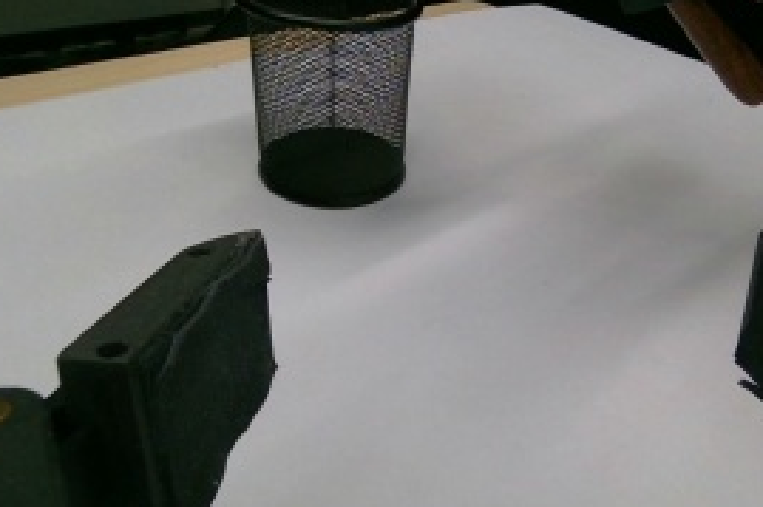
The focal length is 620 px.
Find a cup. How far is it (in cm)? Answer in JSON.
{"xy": [353, 137], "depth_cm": 30.8}
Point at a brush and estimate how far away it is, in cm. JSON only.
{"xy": [724, 52], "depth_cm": 27.9}
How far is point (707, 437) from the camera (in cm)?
24.0
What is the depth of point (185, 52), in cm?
52.9
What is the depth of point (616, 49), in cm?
60.8
